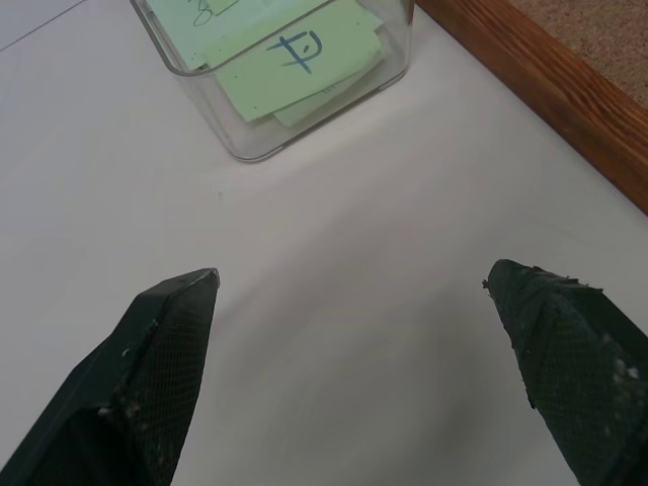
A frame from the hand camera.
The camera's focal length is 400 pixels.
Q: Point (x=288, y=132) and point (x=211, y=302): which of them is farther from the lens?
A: point (x=288, y=132)
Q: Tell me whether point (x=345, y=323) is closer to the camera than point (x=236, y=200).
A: yep
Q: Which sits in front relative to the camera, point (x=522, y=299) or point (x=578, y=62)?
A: point (x=522, y=299)
